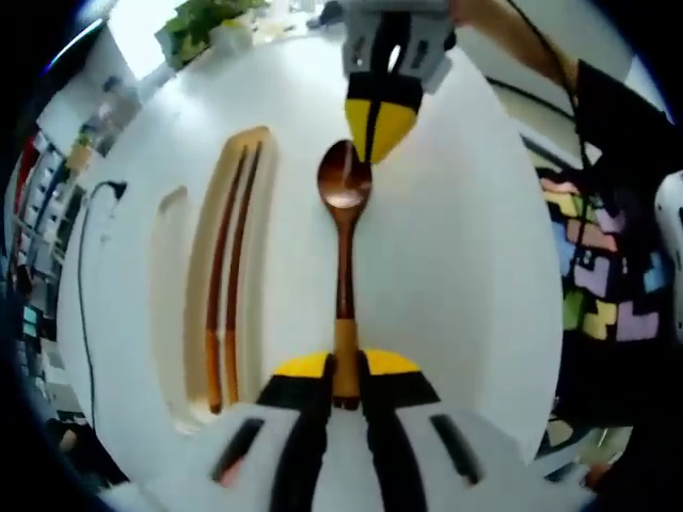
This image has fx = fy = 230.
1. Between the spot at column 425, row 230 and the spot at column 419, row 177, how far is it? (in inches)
1.8 inches.
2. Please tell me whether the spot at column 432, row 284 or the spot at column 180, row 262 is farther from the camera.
The spot at column 180, row 262.
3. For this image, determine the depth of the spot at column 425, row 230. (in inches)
5.6 inches.
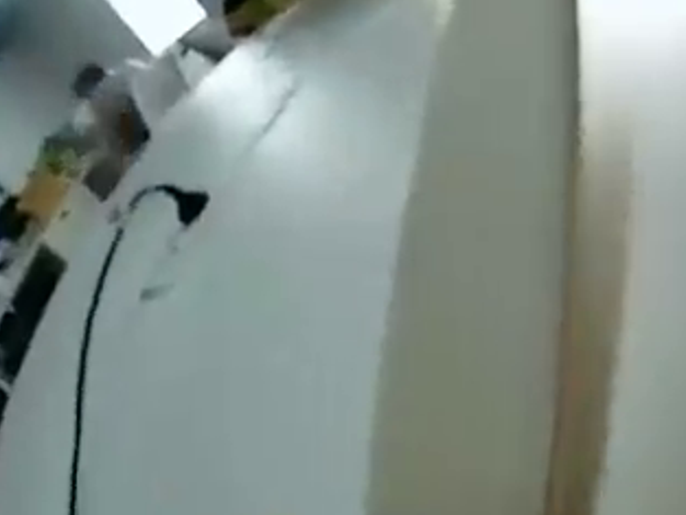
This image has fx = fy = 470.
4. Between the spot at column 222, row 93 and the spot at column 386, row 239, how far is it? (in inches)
26.7 inches.
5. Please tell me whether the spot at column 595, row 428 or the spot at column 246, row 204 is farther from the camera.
The spot at column 246, row 204.
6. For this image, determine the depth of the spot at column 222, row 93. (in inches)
31.1 inches.
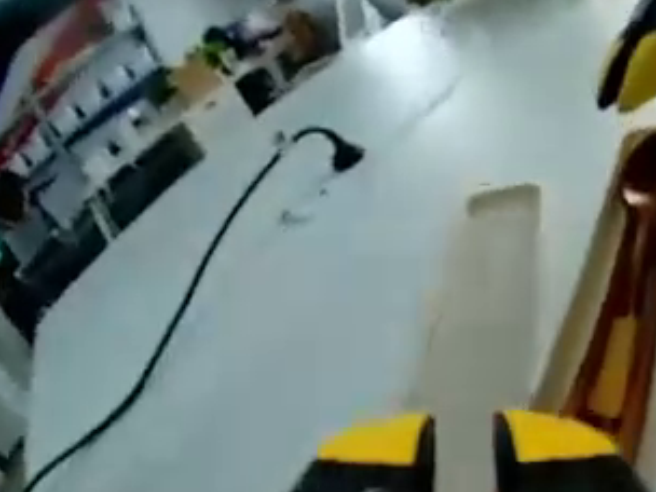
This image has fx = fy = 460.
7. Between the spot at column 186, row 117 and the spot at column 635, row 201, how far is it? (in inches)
103.9 inches.
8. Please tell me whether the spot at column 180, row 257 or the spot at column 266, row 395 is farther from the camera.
The spot at column 180, row 257.
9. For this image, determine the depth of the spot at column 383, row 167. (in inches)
16.8 inches.
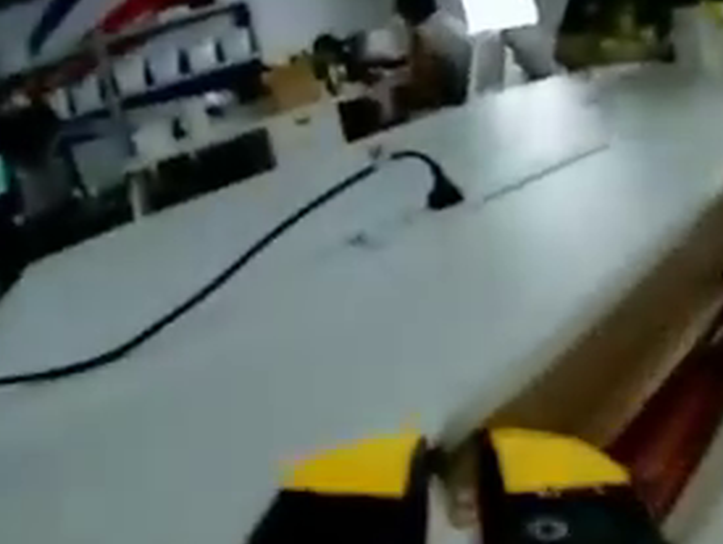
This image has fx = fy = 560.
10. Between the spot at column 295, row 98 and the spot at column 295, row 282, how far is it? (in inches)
98.6 inches.
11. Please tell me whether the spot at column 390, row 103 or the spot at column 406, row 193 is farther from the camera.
The spot at column 390, row 103.
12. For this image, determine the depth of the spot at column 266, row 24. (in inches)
176.2 inches.
